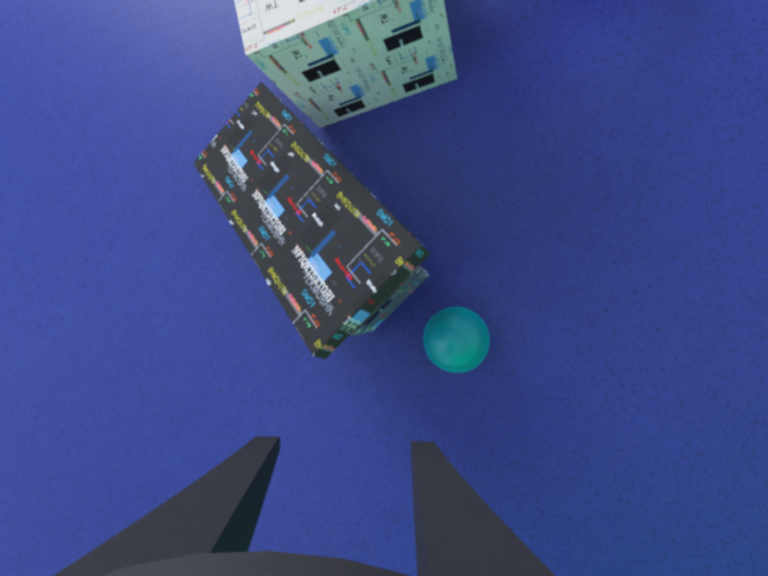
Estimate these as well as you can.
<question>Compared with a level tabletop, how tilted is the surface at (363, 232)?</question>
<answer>20 degrees</answer>
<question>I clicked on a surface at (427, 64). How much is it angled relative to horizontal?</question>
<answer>90 degrees</answer>
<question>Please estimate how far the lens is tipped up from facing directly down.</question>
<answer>15 degrees</answer>
